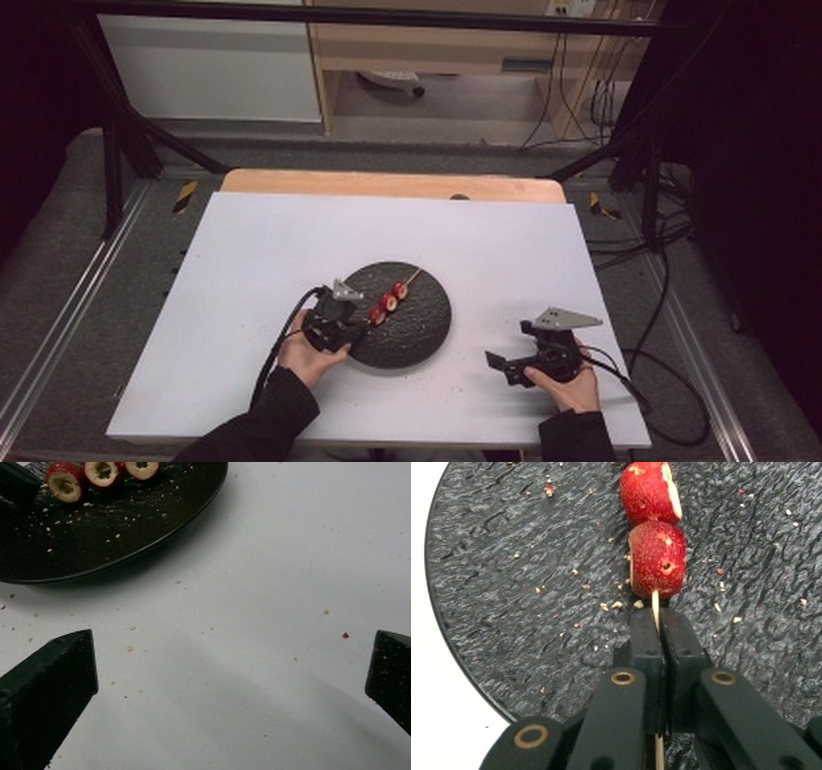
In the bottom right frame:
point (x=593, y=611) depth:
120 millimeters
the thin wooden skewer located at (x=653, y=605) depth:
101 millimeters
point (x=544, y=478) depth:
139 millimeters
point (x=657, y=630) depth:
93 millimeters
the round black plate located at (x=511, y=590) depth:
116 millimeters
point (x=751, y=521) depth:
142 millimeters
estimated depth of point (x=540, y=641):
110 millimeters
